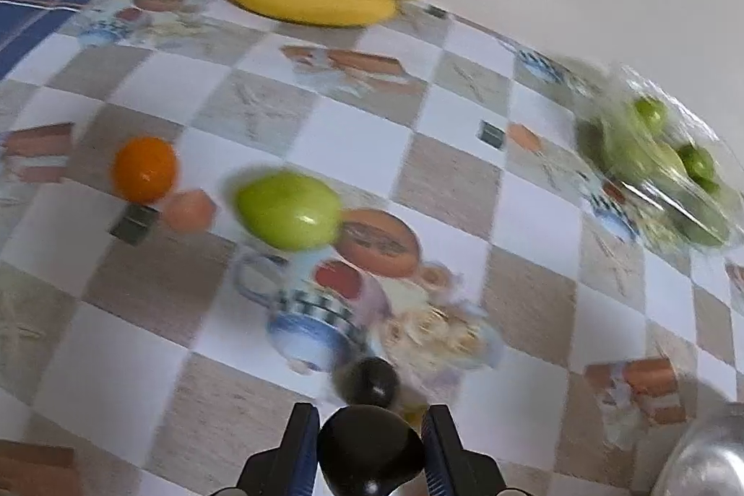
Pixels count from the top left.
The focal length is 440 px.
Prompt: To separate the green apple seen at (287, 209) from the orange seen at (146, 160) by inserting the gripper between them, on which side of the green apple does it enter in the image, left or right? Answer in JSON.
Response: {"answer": "left"}

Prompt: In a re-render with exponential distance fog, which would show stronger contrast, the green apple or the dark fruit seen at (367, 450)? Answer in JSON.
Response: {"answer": "the dark fruit"}

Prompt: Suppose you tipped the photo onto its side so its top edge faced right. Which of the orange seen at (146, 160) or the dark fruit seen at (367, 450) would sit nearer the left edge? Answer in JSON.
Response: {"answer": "the dark fruit"}

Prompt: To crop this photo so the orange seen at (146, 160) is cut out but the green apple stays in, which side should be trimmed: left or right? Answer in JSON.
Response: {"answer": "left"}

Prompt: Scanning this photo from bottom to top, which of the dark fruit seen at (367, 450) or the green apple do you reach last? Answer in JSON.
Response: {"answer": "the green apple"}

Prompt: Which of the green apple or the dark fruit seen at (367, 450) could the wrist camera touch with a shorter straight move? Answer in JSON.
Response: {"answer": "the dark fruit"}

